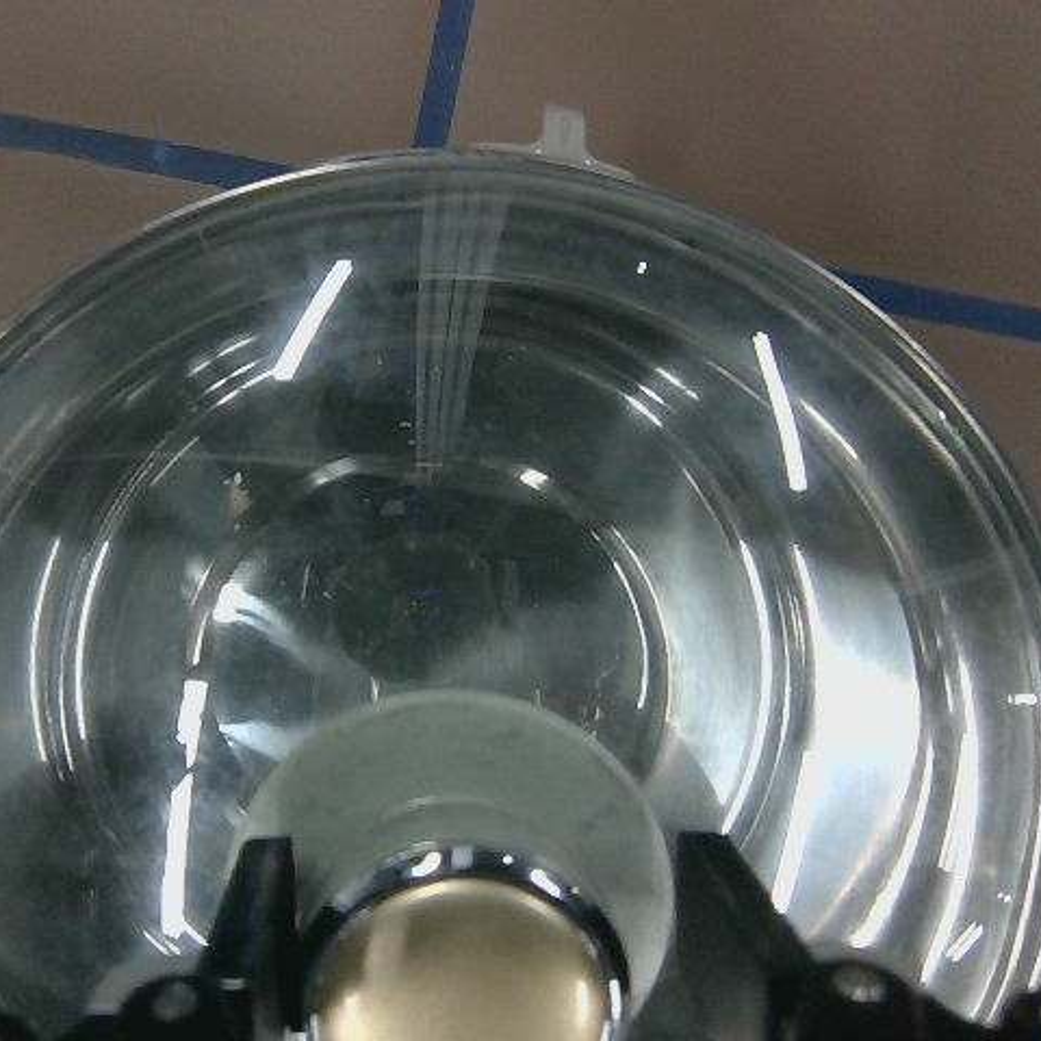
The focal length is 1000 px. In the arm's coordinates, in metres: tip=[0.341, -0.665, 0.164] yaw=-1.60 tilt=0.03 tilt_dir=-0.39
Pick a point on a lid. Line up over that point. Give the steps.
Lid: pixel (506, 423)
Spot straight below the gripper: (488, 890)
Offset right in the picture ≈ 0.011 m
Offset up in the picture ≈ 0.075 m
Picture right, in the arm's axes = (cos(yaw), sin(yaw)) = (cos(-1.60), sin(-1.60)) = (-0.029, -1.000)
Picture up, in the arm's axes = (-sin(yaw), cos(yaw)) = (1.000, -0.029)
Move = offset right · picture right + offset up · picture up = 0.011 · (-0.029, -1.000) + 0.075 · (1.000, -0.029) = (0.075, -0.013) m
New position = tip + move = (0.341, -0.665) + (0.075, -0.013) = (0.416, -0.678) m
Length of the move = √(0.075² + (-0.013)²) = 0.076 m
Lined up already (within 0.02 m)? 0.076 ≥ 0.02, so no
